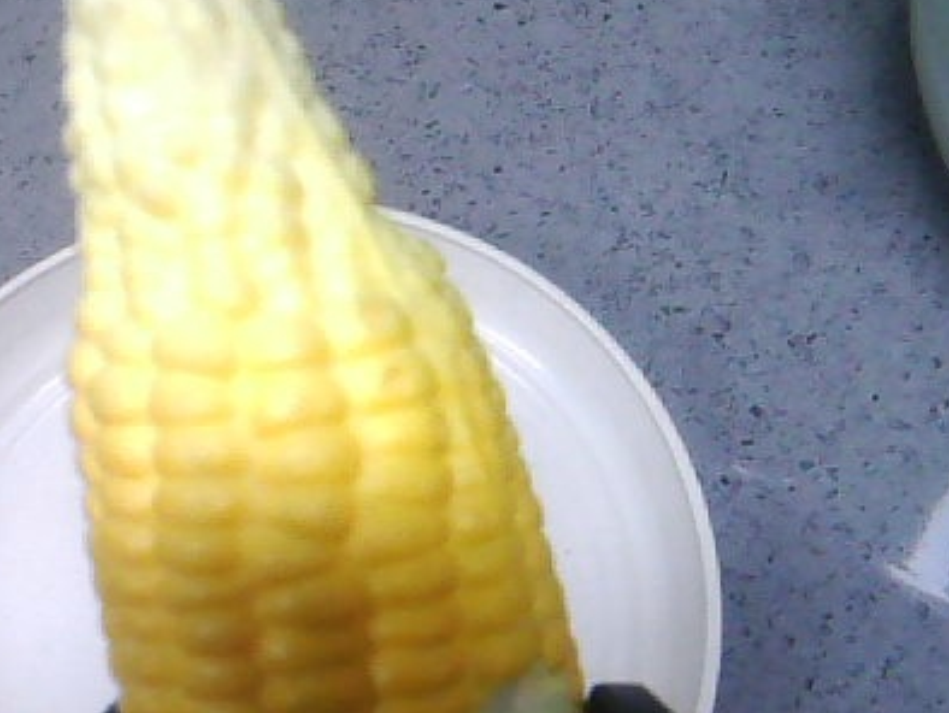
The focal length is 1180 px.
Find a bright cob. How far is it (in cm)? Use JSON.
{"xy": [345, 666], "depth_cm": 9.3}
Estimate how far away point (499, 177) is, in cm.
31.9
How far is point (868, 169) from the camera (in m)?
0.314
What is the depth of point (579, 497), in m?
0.268
